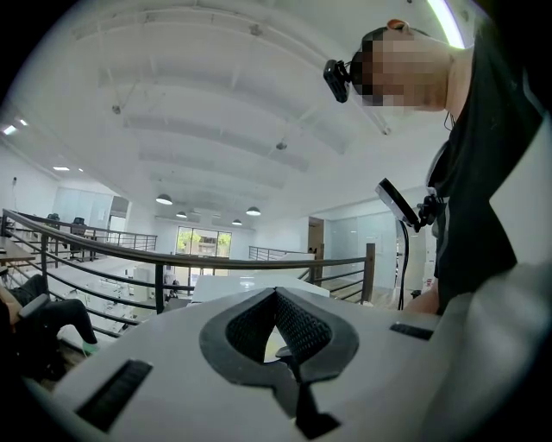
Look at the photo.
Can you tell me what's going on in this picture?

A fisheye view past dark gripper fingers shows a person in a black top wearing a head-mounted device, in a bright white indoor space with railings and a curved ceiling.

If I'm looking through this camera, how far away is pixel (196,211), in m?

4.78

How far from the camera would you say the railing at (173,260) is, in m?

0.78

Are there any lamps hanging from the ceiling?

Yes, there are several.

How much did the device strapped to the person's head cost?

I can't tell its price from the photo.

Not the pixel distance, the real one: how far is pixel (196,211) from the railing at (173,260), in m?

4.72

